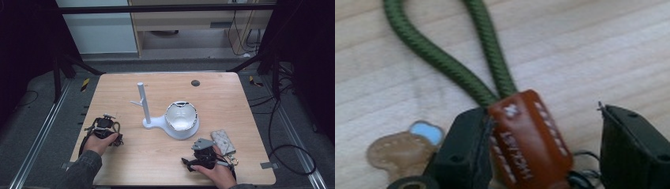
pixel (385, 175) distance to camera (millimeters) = 120
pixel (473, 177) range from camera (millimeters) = 73
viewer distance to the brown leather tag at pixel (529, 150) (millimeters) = 113
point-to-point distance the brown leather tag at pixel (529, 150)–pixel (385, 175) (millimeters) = 54
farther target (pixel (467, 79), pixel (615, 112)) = pixel (467, 79)
